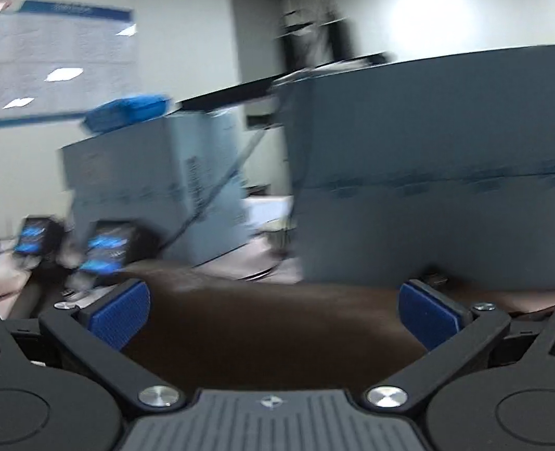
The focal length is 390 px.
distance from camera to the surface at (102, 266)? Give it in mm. About 317 millimetres
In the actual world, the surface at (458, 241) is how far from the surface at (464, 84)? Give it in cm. About 17.7 centimetres
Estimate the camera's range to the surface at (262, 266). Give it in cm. About 66.8 centimetres
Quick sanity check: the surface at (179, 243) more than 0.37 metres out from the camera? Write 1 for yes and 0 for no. 1
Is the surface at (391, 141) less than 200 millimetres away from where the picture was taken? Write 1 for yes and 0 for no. 0
